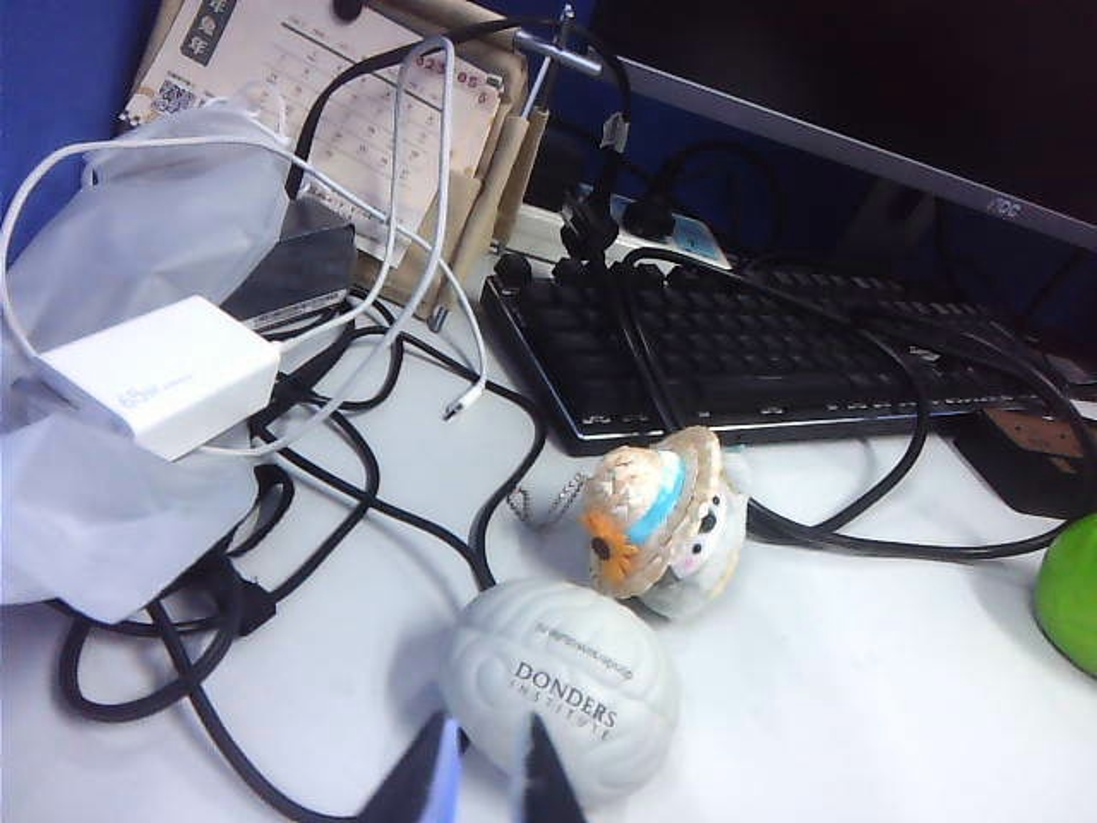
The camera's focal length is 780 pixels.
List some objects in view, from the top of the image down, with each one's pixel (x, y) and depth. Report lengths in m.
1. black cable: [456, 36]; 0.389 m
2. paper calendar: [211, 48]; 0.400 m
3. computer monitor: [984, 107]; 0.491 m
4. black cable: [557, 122]; 0.525 m
5. black cable: [667, 177]; 0.564 m
6. black cable: [1073, 259]; 0.641 m
7. black cable: [292, 328]; 0.368 m
8. black cable: [926, 333]; 0.546 m
9. black keyboard: [737, 362]; 0.433 m
10. white power adapter: [172, 379]; 0.255 m
11. black cable: [269, 475]; 0.288 m
12. white plastic bag: [93, 520]; 0.183 m
13. plush toy with hat: [665, 522]; 0.278 m
14. black cable: [477, 540]; 0.304 m
15. black cable: [223, 587]; 0.227 m
16. black cable: [189, 678]; 0.207 m

